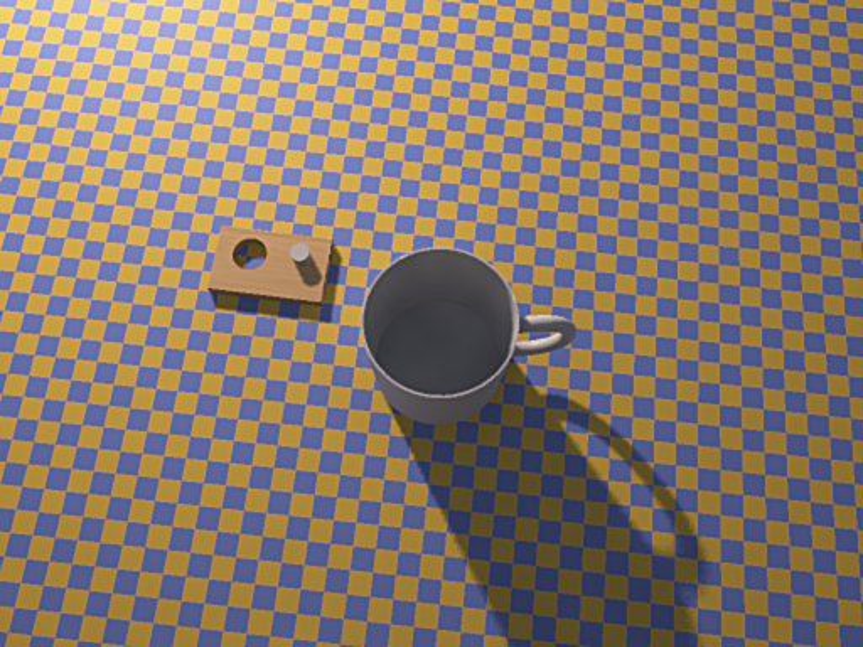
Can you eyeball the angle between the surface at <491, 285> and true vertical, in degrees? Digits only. 1
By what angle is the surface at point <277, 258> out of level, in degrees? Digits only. 0
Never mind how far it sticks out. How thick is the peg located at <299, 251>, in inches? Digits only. 0.5
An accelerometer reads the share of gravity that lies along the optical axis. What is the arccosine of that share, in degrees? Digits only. 18
